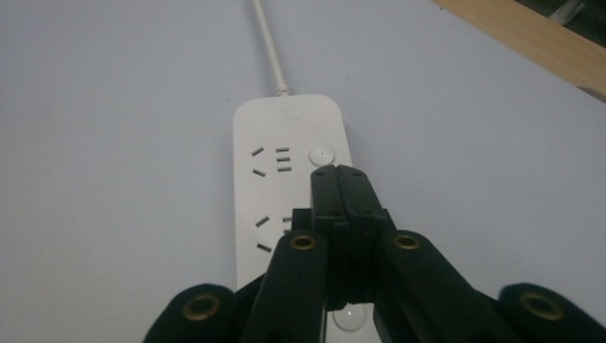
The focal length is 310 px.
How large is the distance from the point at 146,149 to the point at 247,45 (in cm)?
11.9

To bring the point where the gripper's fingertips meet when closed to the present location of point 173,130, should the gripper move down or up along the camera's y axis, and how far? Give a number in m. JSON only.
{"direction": "up", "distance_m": 0.035}

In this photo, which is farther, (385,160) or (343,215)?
(385,160)

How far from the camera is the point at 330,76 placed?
0.245 metres

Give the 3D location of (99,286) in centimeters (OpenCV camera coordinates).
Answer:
(-11.3, 6.4, 17.2)

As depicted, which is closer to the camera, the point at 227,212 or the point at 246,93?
the point at 227,212

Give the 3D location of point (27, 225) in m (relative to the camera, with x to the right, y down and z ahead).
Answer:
(-0.166, 0.033, 0.187)

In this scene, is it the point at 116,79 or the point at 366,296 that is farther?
the point at 116,79

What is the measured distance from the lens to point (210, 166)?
20.8 centimetres

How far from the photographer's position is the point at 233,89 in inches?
9.35

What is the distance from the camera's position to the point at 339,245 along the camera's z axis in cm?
7.4

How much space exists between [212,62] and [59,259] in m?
0.170

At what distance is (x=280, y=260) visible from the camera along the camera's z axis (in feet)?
0.211

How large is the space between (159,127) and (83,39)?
0.120 meters

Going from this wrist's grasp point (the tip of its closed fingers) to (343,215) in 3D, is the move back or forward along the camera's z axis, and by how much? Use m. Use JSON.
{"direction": "back", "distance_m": 0.037}

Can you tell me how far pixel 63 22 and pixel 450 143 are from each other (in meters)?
0.333

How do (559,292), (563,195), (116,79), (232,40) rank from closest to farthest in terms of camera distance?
1. (559,292)
2. (563,195)
3. (116,79)
4. (232,40)

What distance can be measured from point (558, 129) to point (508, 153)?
49mm

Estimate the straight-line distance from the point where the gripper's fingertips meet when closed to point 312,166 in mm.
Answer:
63

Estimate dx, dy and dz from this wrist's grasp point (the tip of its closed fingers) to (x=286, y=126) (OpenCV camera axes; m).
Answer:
(-0.018, -0.033, 0.073)

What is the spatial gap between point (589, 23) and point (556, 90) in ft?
4.947

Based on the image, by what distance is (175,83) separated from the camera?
0.238 metres

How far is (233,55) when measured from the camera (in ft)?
0.833

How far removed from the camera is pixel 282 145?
179mm

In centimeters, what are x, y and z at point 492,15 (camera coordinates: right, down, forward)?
(17.7, -14.6, 28.8)

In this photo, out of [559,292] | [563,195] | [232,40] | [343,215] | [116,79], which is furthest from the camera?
[232,40]

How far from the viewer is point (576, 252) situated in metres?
0.189
